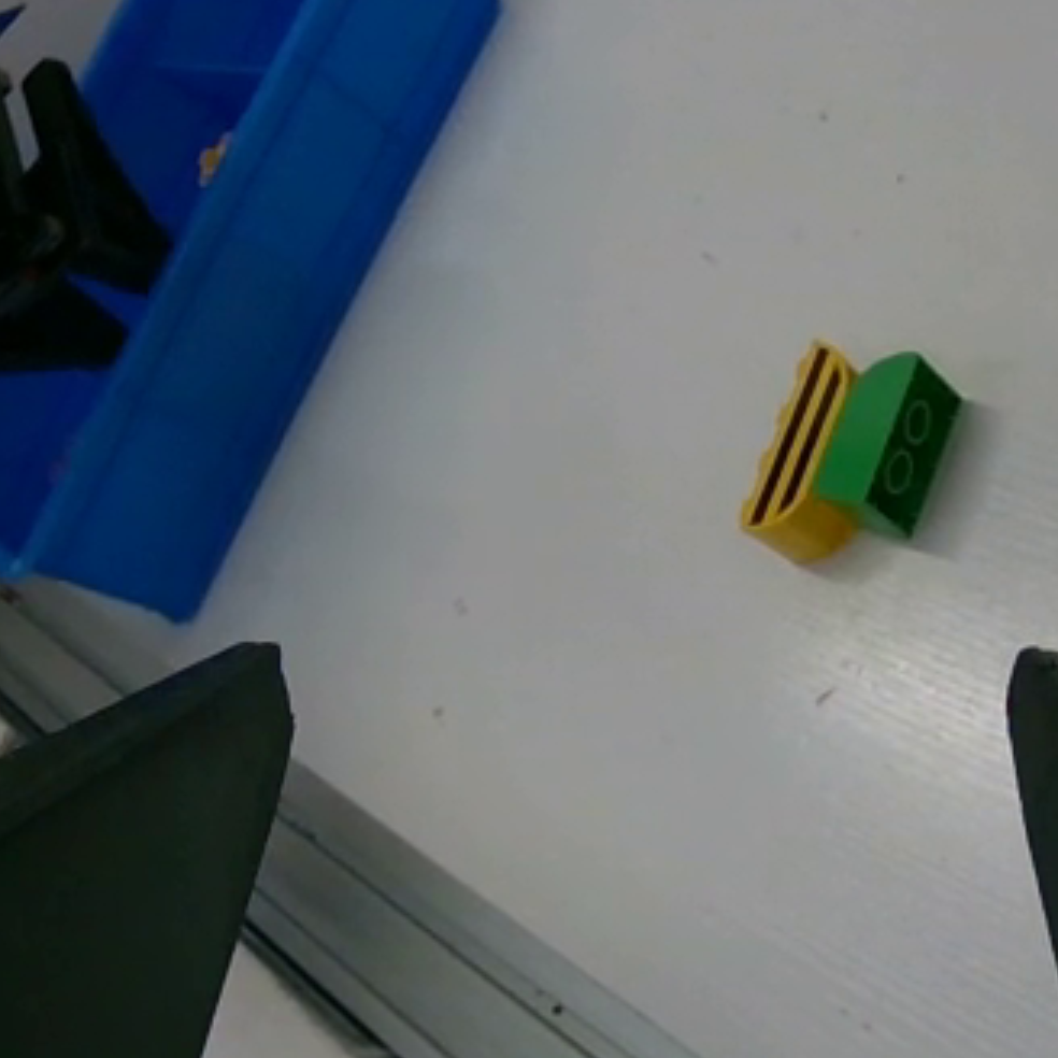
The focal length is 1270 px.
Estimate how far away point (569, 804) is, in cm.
41.6
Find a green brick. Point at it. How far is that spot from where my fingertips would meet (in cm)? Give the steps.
Where the fingertips would meet: at (642, 680), depth ~ 14.9 cm
Green brick: at (898, 420), depth ~ 36.1 cm
Ahead = object depth - fingertip depth = 36.1 - 14.9 = 21.2 cm
Right of the fingertips ~ 6.4 cm
Down from the fingertips ~ -4.6 cm
Distance = sqrt(ahead**2 + right**2 + down**2) = sqrt(21.2**2 + 6.4**2 + (-4.6)**2) = 22.6 cm
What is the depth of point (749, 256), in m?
0.46
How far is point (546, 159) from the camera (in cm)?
54.6
